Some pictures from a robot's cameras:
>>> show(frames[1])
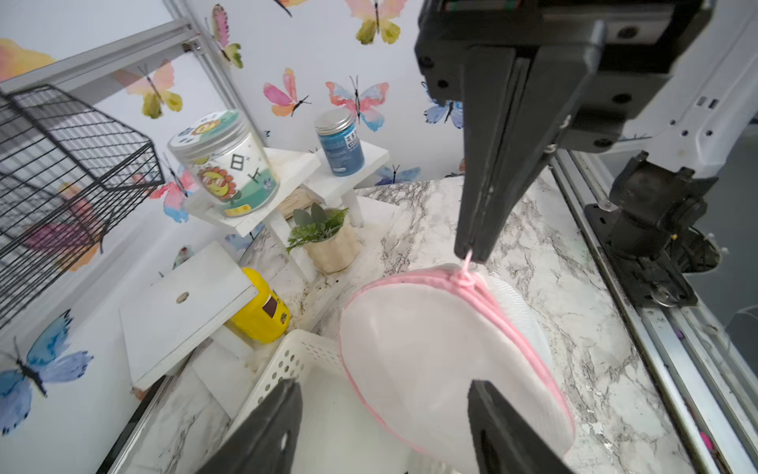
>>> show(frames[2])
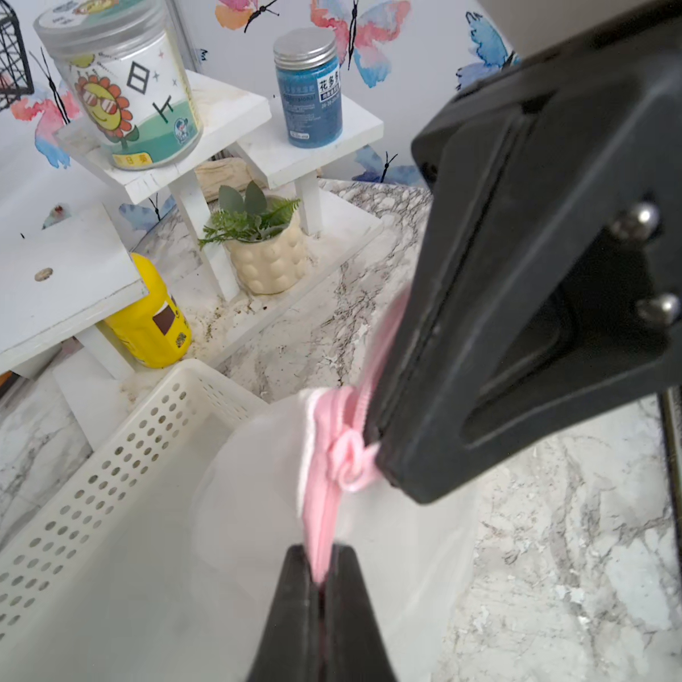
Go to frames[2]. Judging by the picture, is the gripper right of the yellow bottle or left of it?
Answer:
Right
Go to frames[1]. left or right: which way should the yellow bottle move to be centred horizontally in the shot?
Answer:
Right
